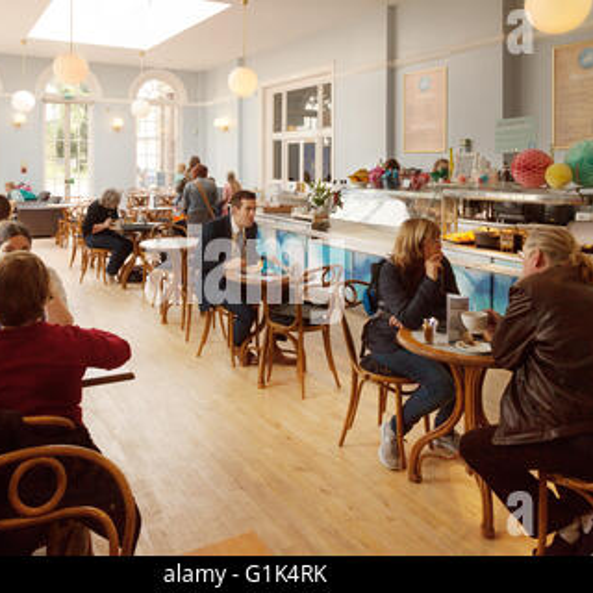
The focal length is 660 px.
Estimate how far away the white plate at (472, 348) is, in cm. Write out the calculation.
Endpoints: (454, 348), (491, 346)
True span: about 15.9 cm
Span in pixels = sqrt((491 - 454)^2 + (348 - 346)^2) = 37 px
Distance from the camera = focal length * true span / span in pixels = 660 * 15.9 / 37 = 283.6 cm
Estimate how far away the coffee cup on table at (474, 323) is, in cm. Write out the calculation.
Endpoints: (461, 322), (488, 322)
True span: about 12.0 cm
Span in pixels = 488 - 461 = 27 px
Distance from the camera = focal length * true span / span in pixels = 660 * 12.0 / 27 = 293.3 cm
